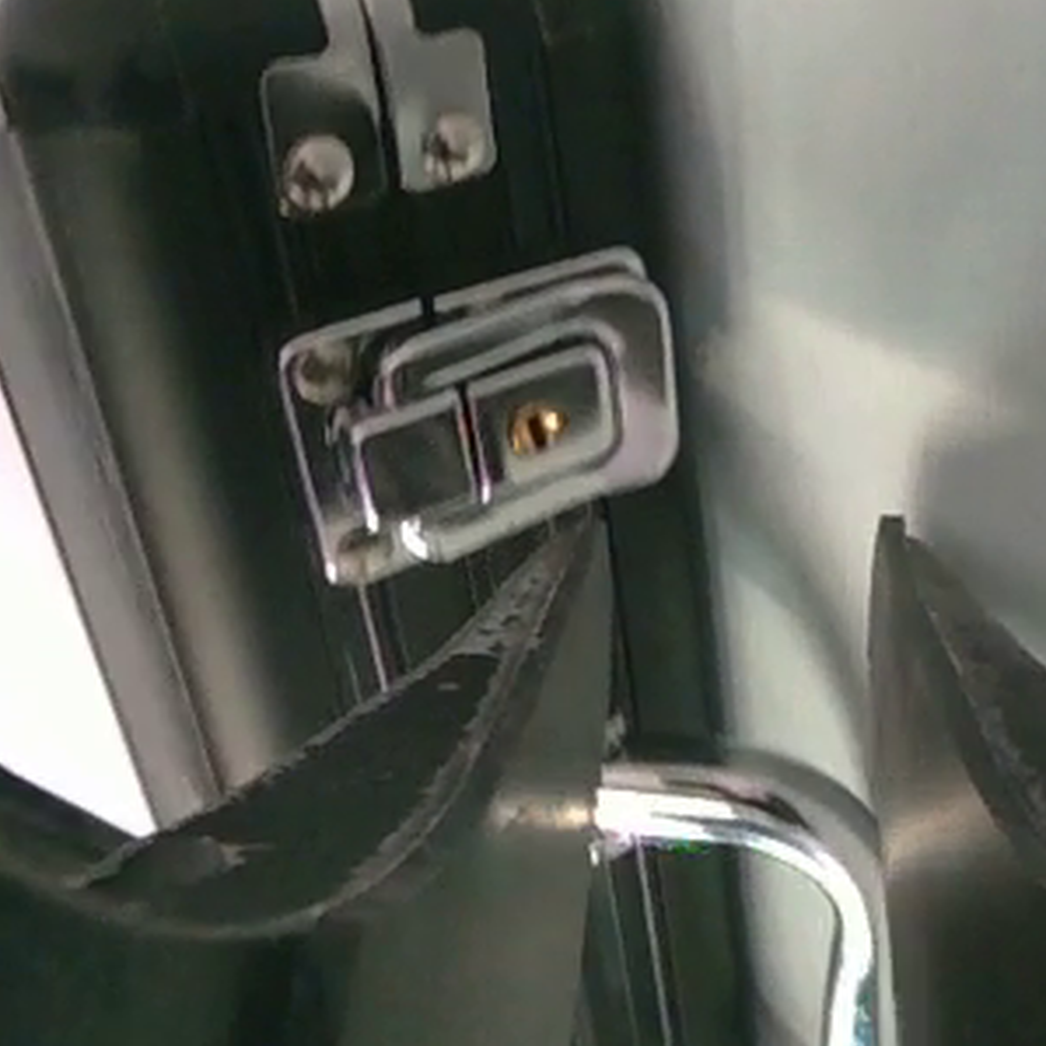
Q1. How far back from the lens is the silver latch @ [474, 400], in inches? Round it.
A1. 6

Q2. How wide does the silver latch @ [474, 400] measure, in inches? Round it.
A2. 1

